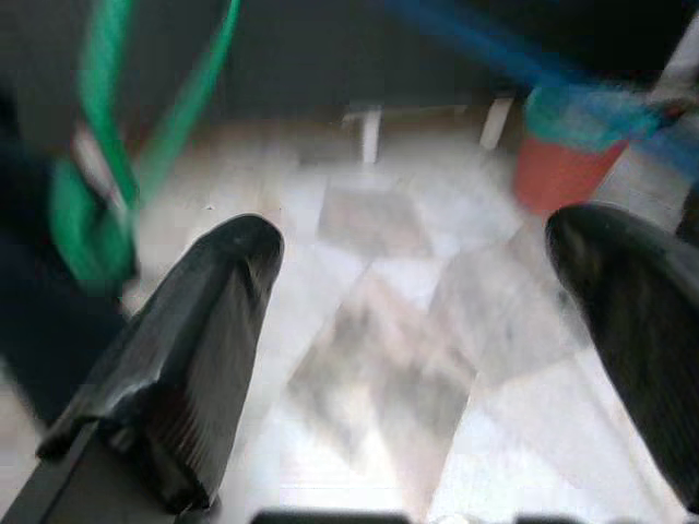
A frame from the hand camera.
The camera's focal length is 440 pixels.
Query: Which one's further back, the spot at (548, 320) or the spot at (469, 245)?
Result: The spot at (469, 245).
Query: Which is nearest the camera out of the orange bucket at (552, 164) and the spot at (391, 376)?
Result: The spot at (391, 376).
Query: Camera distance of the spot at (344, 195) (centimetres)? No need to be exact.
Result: 119 cm.
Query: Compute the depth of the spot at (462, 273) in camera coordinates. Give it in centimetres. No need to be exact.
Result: 101 cm.
